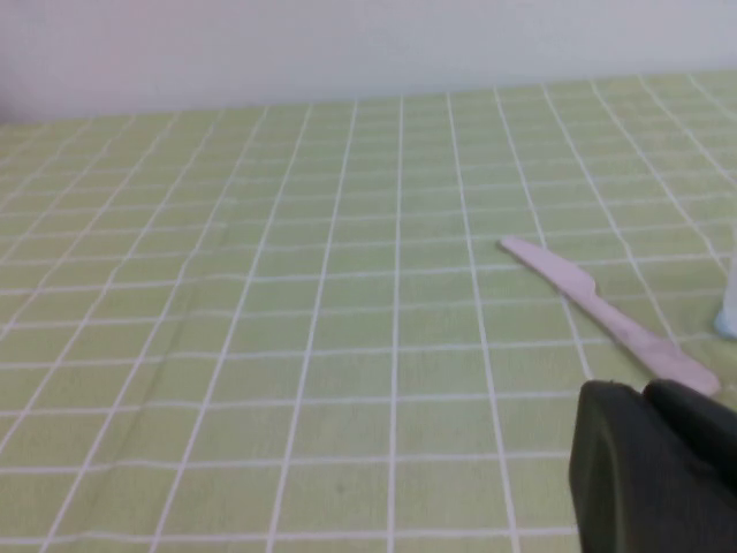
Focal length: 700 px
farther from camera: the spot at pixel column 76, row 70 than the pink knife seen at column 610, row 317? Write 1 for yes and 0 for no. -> 1
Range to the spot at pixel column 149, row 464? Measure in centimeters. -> I'd say 33.7 centimeters.
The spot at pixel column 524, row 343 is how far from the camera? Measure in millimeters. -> 383 millimeters or so.
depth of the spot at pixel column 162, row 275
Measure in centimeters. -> Depth: 48.9 centimeters.
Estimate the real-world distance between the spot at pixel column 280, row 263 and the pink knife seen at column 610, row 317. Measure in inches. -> 8.7 inches or so.
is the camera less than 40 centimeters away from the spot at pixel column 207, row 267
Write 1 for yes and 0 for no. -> 0
